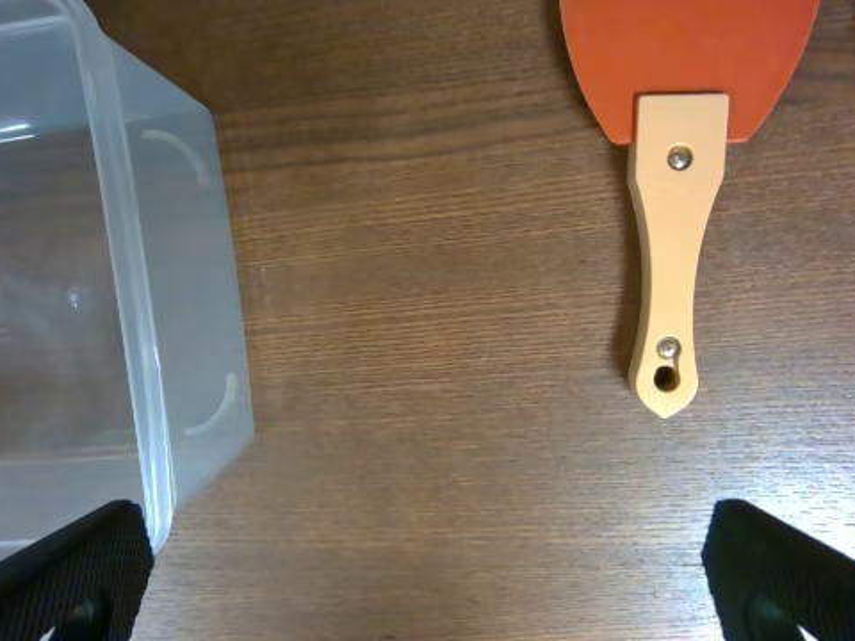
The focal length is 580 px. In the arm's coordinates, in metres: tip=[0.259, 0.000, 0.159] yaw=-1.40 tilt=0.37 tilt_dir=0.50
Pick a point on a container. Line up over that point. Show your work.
Container: at (54, 383)
Where the gripper would land: (467, 366)
Gap right in the picture ≈ -0.212 m
Gap up in the picture ≈ -0.015 m
Picture right, in the arm's axes = (cos(yaw), sin(yaw)) = (cos(-1.40), sin(-1.40)) = (0.170, -0.985)
Picture up, in the arm's axes = (-sin(yaw), cos(yaw)) = (0.985, 0.170)
Move = gap right × picture right + gap up × picture up = -0.212 × (0.170, -0.985) + (-0.015) × (0.985, 0.170) = (-0.051, 0.206) m
Goal = tip + move = (0.259, 0.000) + (-0.051, 0.206) = (0.208, 0.206) m
Length of the move = √((-0.051)² + 0.206²) = 0.212 m
Already lined up (within 0.02 m)? 0.212 ≥ 0.02, so no
